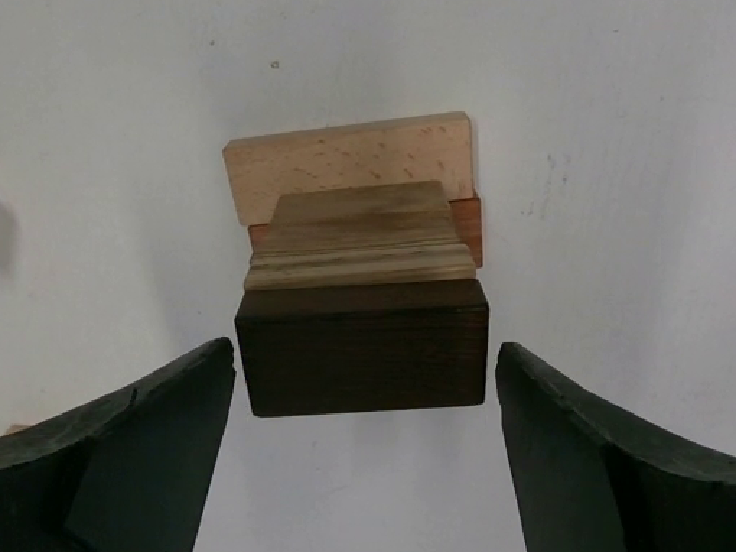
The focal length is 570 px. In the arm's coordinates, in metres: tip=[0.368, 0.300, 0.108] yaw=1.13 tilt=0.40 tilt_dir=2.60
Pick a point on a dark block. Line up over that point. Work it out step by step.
Dark block: at (367, 348)
Spot straight below the gripper: (363, 352)
Gap right in the picture ~ 0.002 m
Gap up in the picture ~ 0.008 m
Picture right, in the arm's axes = (cos(yaw), sin(yaw)) = (cos(1.13), sin(1.13)) = (0.427, 0.904)
Picture up, in the arm's axes = (-sin(yaw), cos(yaw)) = (-0.904, 0.427)
Move = gap right * picture right + gap up * picture up = 0.002 * (0.427, 0.904) + 0.008 * (-0.904, 0.427) = (-0.006, 0.005) m
Target = tip + move = (0.368, 0.300) + (-0.006, 0.005) = (0.362, 0.305) m
Length of the move = sqrt((-0.006)**2 + 0.005**2) = 0.008 m
Lined up already (within 0.02 m)? 0.008 < 0.02, so yes
